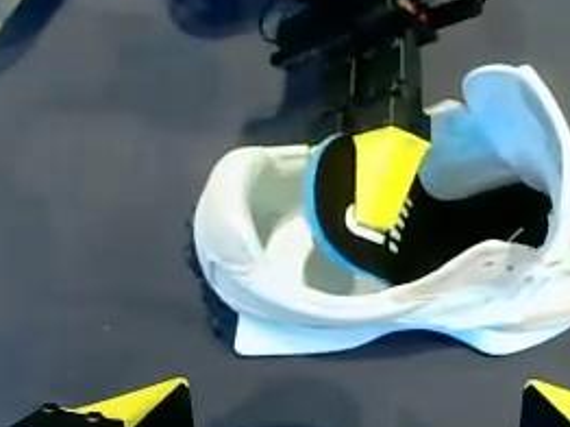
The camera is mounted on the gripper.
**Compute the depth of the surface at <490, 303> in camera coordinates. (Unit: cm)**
About 20.5 centimetres from the camera.

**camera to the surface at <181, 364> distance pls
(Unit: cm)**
About 25.9 centimetres.

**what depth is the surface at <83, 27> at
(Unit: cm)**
38.9 centimetres from the camera.

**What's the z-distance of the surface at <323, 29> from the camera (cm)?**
I'd estimate 20.9 centimetres.

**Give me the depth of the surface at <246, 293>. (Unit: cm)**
It's roughly 19.4 centimetres from the lens.

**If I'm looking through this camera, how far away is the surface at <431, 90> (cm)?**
33.8 centimetres, roughly.

